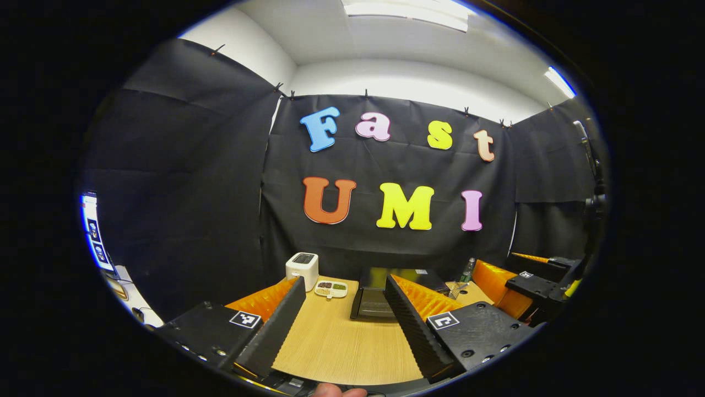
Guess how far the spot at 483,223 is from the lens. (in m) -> Somewhere near 0.962 metres.
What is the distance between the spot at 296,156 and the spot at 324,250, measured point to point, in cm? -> Around 71.4 centimetres.
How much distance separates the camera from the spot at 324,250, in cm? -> Roughly 105.5 centimetres.
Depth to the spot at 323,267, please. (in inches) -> The depth is 40.9 inches.
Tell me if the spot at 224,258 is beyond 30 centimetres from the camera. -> Yep
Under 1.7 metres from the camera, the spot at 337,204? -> Yep
